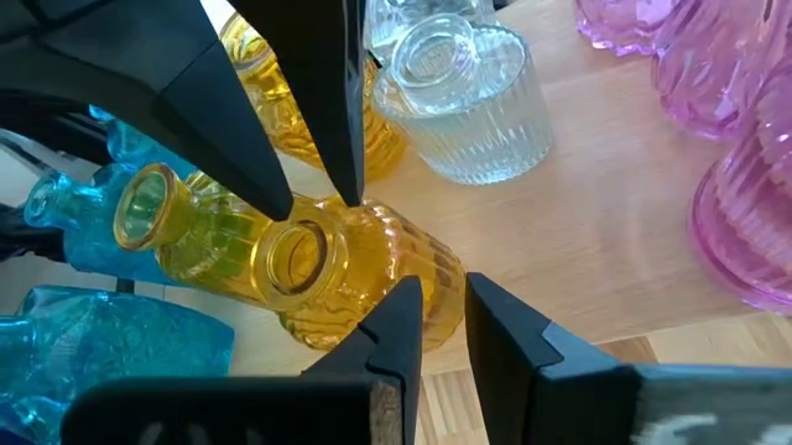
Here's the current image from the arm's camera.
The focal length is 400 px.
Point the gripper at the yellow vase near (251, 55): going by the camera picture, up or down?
Up

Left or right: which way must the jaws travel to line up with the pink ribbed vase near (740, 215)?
Right

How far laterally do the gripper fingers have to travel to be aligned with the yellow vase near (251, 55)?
78 millimeters to the left

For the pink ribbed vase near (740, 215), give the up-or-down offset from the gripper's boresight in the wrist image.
17 millimeters up

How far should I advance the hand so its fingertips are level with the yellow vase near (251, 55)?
Roughly 96 millimeters

